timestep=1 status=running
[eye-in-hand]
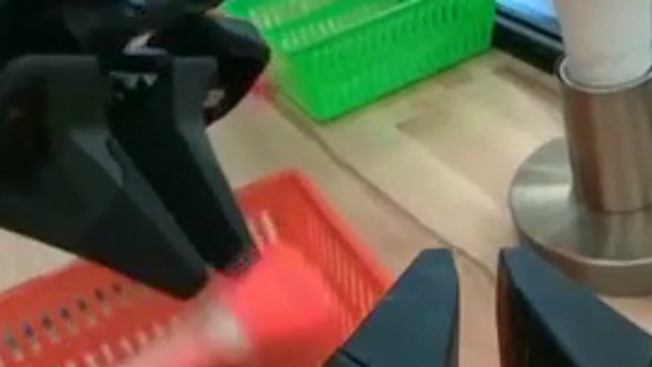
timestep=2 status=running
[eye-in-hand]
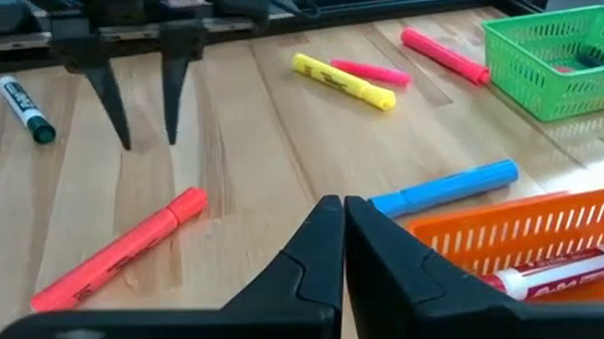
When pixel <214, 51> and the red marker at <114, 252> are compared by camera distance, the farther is pixel <214, 51>.
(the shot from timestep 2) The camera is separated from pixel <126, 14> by 27.5 cm.
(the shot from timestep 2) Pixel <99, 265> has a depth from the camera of 26.5 cm.
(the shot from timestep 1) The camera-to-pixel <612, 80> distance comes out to 28.0 cm.
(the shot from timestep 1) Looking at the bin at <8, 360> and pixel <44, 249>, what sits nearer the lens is the bin at <8, 360>.
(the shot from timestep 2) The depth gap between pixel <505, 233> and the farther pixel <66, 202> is 7.9 cm.
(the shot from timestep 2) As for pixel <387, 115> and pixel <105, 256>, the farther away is pixel <387, 115>.
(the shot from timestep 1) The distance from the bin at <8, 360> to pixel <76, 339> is 2.4 cm.
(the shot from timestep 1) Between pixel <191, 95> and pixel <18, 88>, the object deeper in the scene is pixel <191, 95>.
